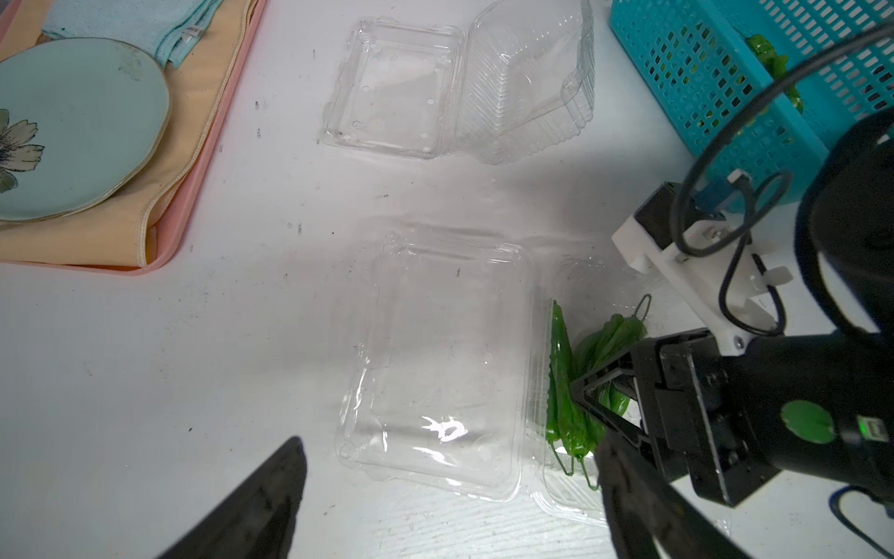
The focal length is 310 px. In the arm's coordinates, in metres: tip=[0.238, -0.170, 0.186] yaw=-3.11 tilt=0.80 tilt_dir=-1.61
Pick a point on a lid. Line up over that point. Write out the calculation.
Lid: at (436, 402)
Going straight down, the gripper lands at: (429, 411)
Gap right in the picture ≈ 0.005 m
Gap up in the picture ≈ 0.006 m
Picture right, in the arm's axes = (cos(yaw), sin(yaw)) = (cos(-3.11), sin(-3.11)) = (-1.000, -0.032)
Picture up, in the arm's axes = (-sin(yaw), cos(yaw)) = (0.032, -1.000)
Move = gap right × picture right + gap up × picture up = 0.005 × (-1.000, -0.032) + 0.006 × (0.032, -1.000) = (-0.005, -0.006) m
Goal = tip + move = (0.238, -0.170) + (-0.005, -0.006) = (0.233, -0.176) m
Distance to move = √((-0.005)² + (-0.006)²) = 0.008 m
Lined up before moving (within 0.02 m)? 0.008 < 0.02, so yes
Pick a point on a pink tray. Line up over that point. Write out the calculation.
Pink tray: at (172, 224)
Going straight down, the gripper lands at: (429, 411)
Gap right in the picture ≈ -0.237 m
Gap up in the picture ≈ 0.151 m
Picture right, in the arm's axes = (cos(yaw), sin(yaw)) = (cos(-3.11), sin(-3.11)) = (-1.000, -0.032)
Picture up, in the arm's axes = (-sin(yaw), cos(yaw)) = (0.032, -1.000)
Move = gap right × picture right + gap up × picture up = -0.237 × (-1.000, -0.032) + 0.151 × (0.032, -1.000) = (0.242, -0.143) m
Goal = tip + move = (0.238, -0.170) + (0.242, -0.143) = (0.480, -0.313) m
Distance to move = √(0.242² + (-0.143)²) = 0.281 m
Lined up before moving (within 0.02 m)? 0.281 ≥ 0.02, so no
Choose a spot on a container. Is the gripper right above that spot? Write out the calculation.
Container: at (433, 94)
Going straight down, the gripper lands at: (429, 411)
Gap right in the picture ≈ 0.000 m
Gap up in the picture ≈ 0.313 m
Picture right, in the arm's axes = (cos(yaw), sin(yaw)) = (cos(-3.11), sin(-3.11)) = (-1.000, -0.032)
Picture up, in the arm's axes = (-sin(yaw), cos(yaw)) = (0.032, -1.000)
Move = gap right × picture right + gap up × picture up = 0.000 × (-1.000, -0.032) + 0.313 × (0.032, -1.000) = (0.010, -0.313) m
Goal = tip + move = (0.238, -0.170) + (0.010, -0.313) = (0.248, -0.483) m
Distance to move = √(0.010² + (-0.313)²) = 0.313 m
Lined up (within 0.02 m)? 0.313 ≥ 0.02, so no
